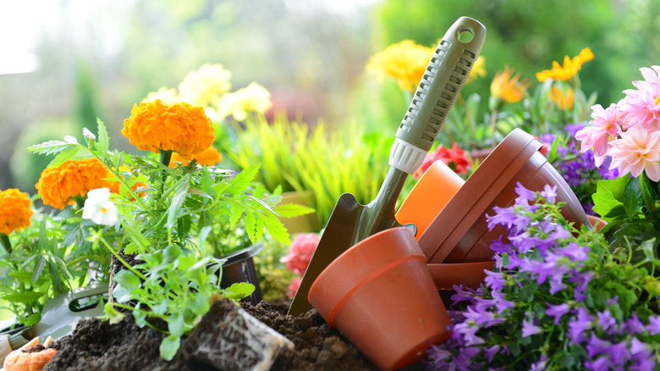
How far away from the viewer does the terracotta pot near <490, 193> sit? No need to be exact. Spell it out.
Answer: forty-nine centimetres
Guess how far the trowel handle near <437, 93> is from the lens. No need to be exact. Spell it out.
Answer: fifty-three centimetres
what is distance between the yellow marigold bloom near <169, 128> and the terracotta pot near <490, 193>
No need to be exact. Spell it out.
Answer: twenty-five centimetres
